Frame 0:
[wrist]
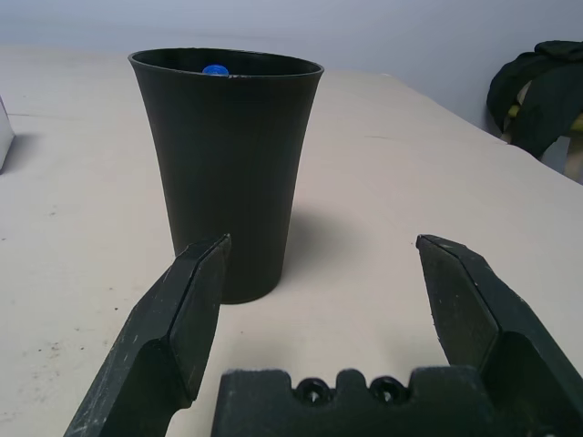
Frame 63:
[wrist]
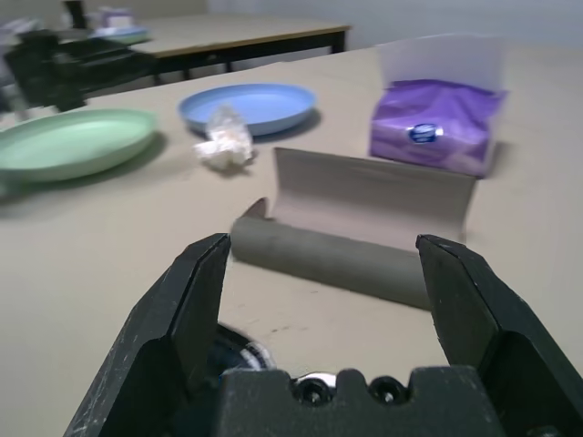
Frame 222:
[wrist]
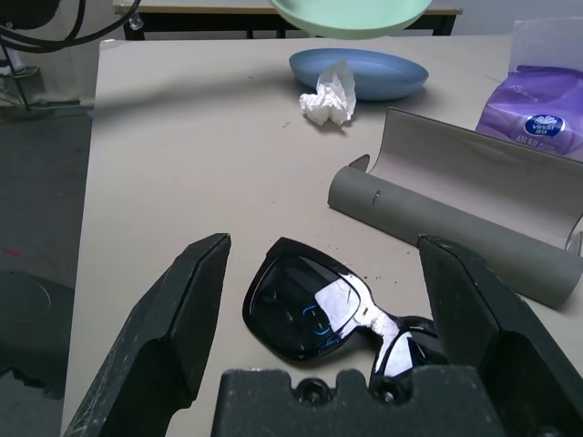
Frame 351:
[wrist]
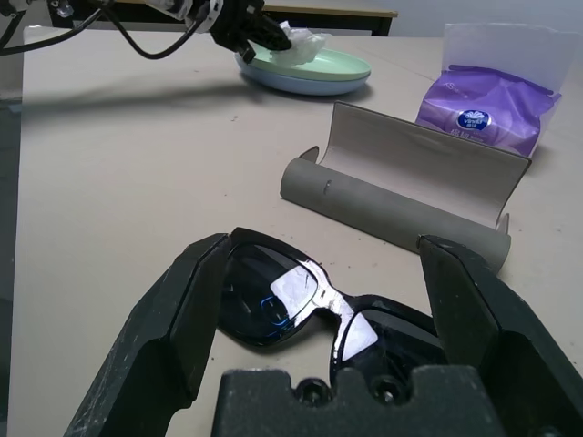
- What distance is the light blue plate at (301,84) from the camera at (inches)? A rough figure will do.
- Looks like 17in.
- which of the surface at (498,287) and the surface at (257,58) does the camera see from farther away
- The surface at (257,58), by depth.
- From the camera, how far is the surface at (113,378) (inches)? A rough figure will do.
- Depth: 3in.
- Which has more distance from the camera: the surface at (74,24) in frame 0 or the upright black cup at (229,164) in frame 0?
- The farther one is the surface at (74,24) in frame 0.
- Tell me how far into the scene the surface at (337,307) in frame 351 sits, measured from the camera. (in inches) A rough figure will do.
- That's 6in.
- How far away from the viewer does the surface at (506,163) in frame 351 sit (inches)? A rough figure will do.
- It's about 10in away.
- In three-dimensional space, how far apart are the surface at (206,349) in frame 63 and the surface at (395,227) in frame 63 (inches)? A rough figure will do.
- roughly 8in
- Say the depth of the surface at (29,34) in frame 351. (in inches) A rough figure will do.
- 20in or so.
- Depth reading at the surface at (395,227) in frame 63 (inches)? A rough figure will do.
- Approximately 11in.
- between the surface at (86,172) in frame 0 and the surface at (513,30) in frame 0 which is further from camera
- It's the surface at (513,30) in frame 0.
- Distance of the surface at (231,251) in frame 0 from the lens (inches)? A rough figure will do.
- About 6in.
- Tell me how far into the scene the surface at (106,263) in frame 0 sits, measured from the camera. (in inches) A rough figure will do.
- 8in, roughly.
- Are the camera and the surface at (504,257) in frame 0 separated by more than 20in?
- No.
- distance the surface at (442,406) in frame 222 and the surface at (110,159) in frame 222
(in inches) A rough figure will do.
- About 12in apart.
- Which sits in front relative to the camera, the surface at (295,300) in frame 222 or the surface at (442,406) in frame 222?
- The surface at (442,406) in frame 222, I think.
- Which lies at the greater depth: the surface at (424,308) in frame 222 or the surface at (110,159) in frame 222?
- My answer is the surface at (110,159) in frame 222.
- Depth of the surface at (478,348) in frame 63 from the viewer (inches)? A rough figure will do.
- That's 3in.
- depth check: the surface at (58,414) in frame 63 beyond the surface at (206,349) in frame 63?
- Yes.
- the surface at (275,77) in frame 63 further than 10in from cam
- Yes.
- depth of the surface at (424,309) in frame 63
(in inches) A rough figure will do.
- It's 8in away.
